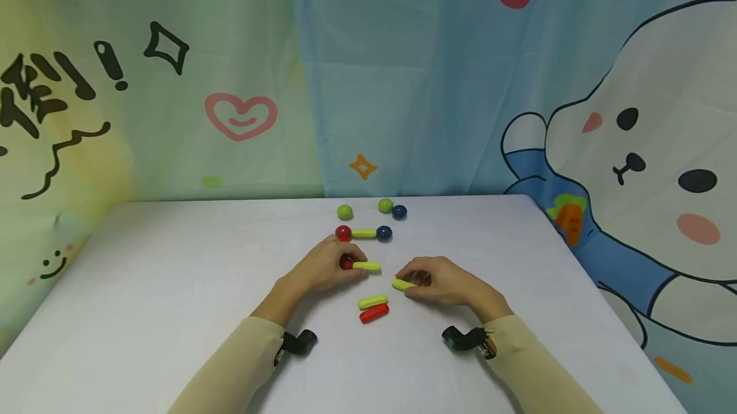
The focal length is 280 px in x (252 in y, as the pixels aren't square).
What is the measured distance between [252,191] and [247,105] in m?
0.24

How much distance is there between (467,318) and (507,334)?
0.386 feet

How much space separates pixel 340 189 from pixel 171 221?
0.37m

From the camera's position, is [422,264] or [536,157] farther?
[536,157]

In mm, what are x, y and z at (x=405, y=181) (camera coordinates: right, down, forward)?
(110, -68, 669)

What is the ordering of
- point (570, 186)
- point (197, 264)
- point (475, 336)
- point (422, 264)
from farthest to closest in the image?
point (570, 186) > point (197, 264) > point (422, 264) > point (475, 336)

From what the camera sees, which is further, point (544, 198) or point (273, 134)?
point (544, 198)

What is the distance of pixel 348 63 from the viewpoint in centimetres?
44.7

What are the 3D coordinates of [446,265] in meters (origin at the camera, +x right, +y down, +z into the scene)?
(0.143, 0.105, 0.461)

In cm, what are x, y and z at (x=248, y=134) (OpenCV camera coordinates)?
(-21.8, -16.1, 56.4)

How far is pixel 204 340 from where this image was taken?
18.55 inches

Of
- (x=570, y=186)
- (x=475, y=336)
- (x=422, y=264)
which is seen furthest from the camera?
(x=570, y=186)

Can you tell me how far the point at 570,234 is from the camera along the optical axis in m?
0.65

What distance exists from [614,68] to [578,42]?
0.09 m

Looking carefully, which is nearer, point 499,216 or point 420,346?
point 420,346

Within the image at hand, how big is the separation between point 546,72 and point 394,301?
510mm

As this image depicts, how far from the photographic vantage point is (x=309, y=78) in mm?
479

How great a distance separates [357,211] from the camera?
658mm

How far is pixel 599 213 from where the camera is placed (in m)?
0.55

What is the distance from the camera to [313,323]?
475 mm

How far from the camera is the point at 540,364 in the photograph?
0.35 metres

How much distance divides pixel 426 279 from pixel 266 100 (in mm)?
465

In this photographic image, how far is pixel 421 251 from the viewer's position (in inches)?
23.22
